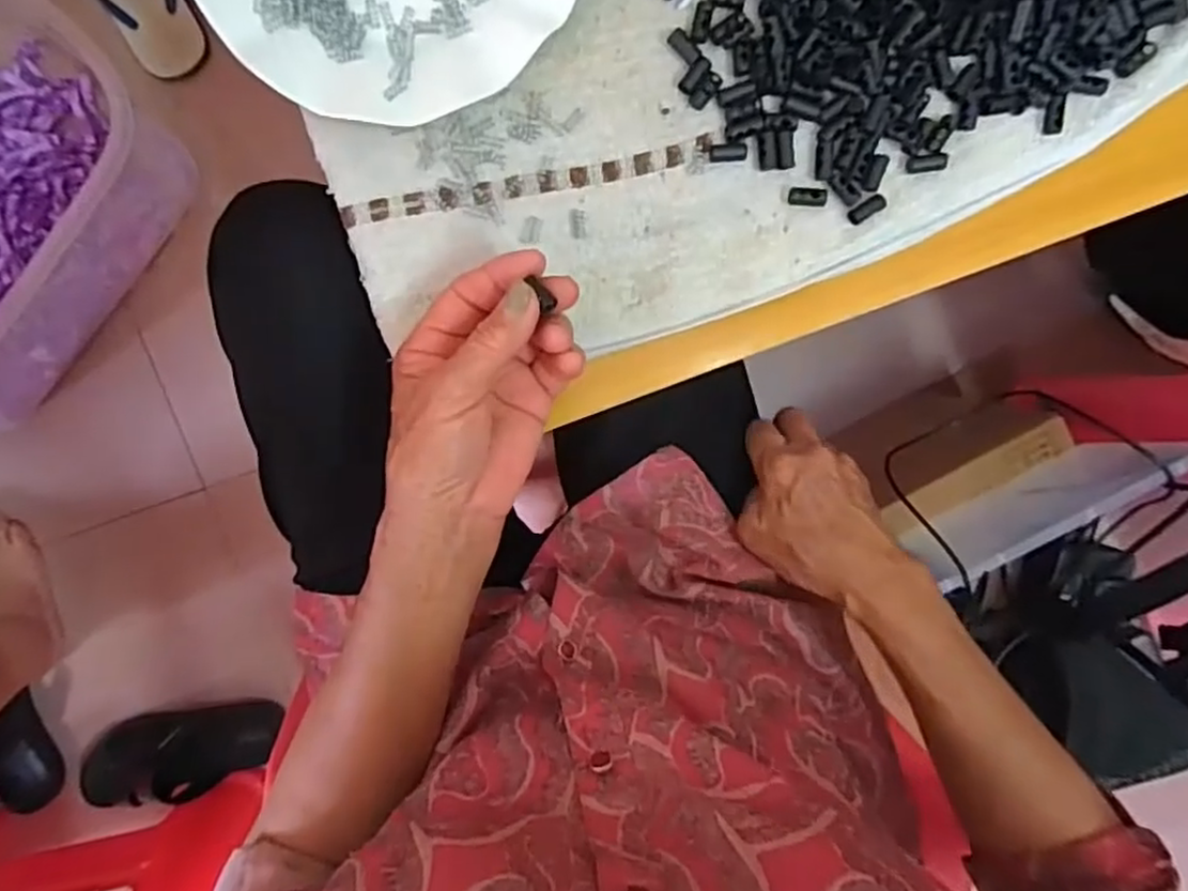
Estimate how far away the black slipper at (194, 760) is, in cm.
90.6
